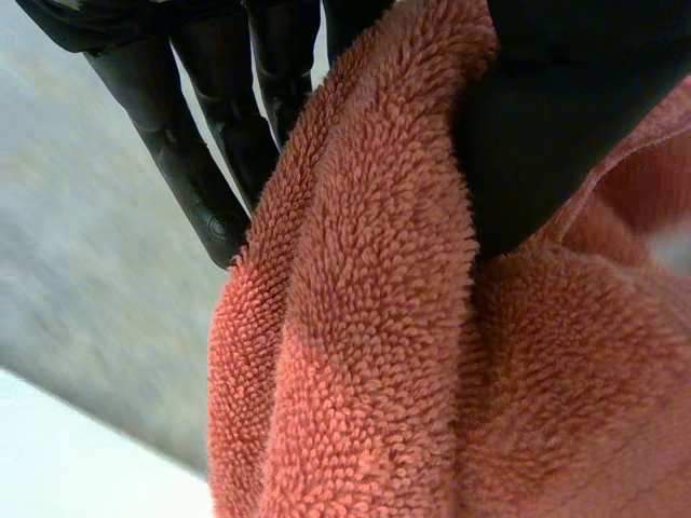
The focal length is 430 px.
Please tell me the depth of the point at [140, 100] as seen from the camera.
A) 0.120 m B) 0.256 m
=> A
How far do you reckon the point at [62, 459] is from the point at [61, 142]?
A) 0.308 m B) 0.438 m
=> A
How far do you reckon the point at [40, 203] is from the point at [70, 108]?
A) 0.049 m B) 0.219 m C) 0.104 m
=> C
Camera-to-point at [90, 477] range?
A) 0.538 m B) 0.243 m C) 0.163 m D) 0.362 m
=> D
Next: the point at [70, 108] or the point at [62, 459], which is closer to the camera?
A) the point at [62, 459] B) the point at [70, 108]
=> A
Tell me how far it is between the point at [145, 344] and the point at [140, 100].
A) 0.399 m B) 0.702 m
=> A
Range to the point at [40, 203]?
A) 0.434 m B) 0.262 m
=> A
